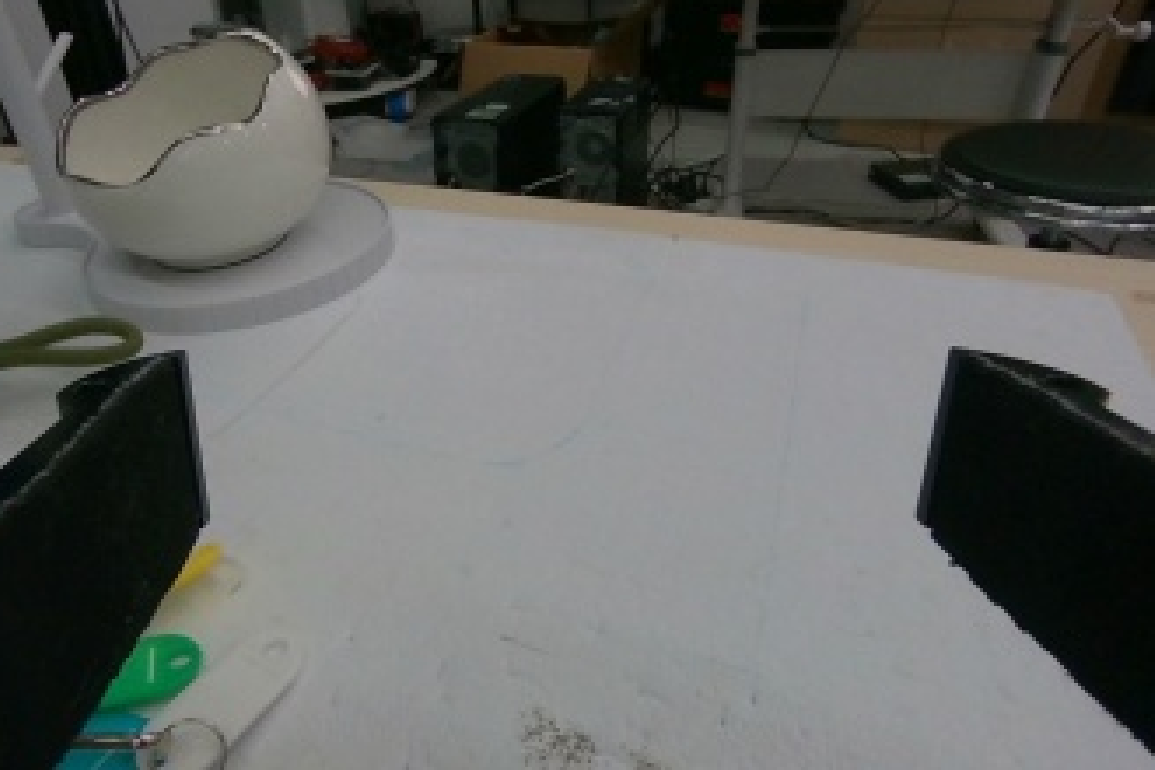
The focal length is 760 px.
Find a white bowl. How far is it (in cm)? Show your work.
Position in the image: (194, 152)
Edges: (84, 215), (316, 99)
Apparent span = √((316 - 84)² + (215 - 99)²) = 259 px
Physical span ≈ 12.2 cm
Distance from the camera = focal length × physical span / apparent span = 760 × 12.2 / 259 = 35.8 cm
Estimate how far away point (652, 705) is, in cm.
19.0
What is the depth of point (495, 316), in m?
0.36
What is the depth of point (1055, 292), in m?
0.34
